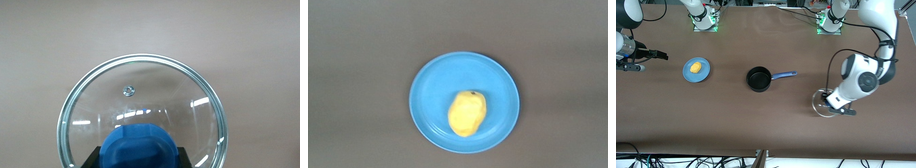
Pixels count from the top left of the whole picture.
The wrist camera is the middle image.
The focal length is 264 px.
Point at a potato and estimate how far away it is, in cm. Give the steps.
Position in the image: (467, 114)
Edge pixels: (455, 133), (478, 93)
Span in pixels = sqrt((478 - 455)^2 + (133 - 93)^2) = 46 px
Actual span: about 8.5 cm
Distance from the camera = focal length * actual span / span in pixels = 264 * 8.5 / 46 = 48.8 cm
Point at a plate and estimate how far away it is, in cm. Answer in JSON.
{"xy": [429, 101], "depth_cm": 48.7}
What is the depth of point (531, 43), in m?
0.449
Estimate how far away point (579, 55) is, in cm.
45.7
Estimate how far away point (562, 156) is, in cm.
53.4
